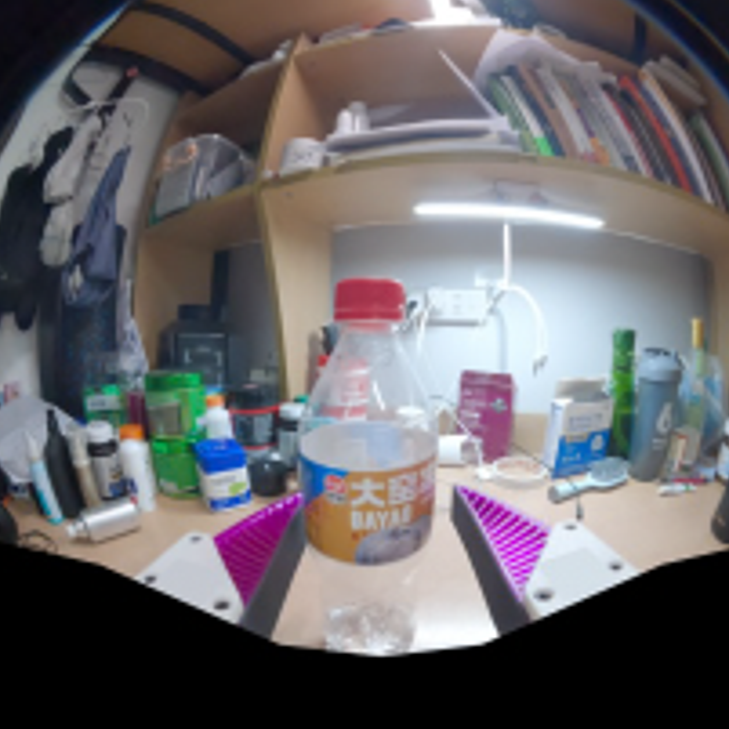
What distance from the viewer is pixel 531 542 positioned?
83mm

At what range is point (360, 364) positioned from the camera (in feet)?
0.409

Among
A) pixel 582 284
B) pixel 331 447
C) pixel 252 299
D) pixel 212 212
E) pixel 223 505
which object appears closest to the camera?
pixel 331 447

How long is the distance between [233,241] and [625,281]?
1.001m

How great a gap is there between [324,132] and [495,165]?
0.455 meters

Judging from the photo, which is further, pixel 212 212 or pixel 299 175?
pixel 212 212

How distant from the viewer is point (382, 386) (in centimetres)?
12.2

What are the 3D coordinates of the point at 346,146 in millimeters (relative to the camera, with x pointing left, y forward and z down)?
(25, 305, -254)

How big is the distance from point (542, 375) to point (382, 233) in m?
0.519

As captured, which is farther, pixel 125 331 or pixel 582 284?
pixel 582 284

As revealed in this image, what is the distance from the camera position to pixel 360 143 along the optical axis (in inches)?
11.67

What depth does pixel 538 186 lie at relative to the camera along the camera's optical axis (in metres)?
0.357

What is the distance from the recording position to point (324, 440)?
0.389ft

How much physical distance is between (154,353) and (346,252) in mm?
546

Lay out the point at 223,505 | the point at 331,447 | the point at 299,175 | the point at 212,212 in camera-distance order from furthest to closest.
the point at 212,212
the point at 299,175
the point at 223,505
the point at 331,447

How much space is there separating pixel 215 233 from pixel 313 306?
319 mm

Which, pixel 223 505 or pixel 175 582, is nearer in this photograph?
pixel 175 582

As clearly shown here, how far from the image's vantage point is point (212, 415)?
0.443m

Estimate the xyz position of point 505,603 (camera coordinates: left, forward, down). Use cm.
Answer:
(-3.9, 6.3, 6.8)

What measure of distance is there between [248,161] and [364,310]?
0.588 metres

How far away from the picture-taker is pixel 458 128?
242mm

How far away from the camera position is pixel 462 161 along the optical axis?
12.99 inches

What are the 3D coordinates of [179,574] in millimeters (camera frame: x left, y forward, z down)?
(55, 63, 60)
